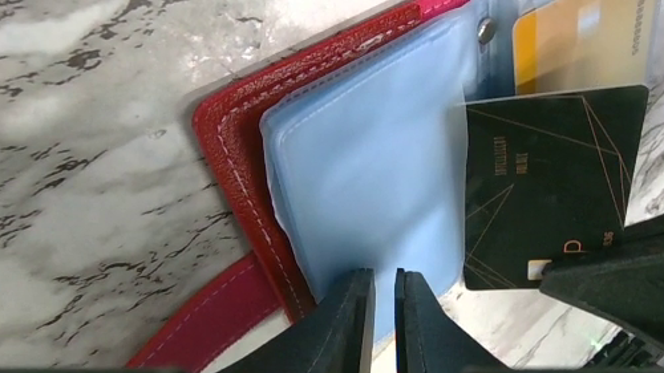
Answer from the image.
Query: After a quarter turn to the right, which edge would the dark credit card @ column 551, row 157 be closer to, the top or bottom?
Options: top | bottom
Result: bottom
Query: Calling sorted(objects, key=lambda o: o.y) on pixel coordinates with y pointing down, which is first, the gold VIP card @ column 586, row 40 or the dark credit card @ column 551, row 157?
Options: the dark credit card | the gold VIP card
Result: the gold VIP card
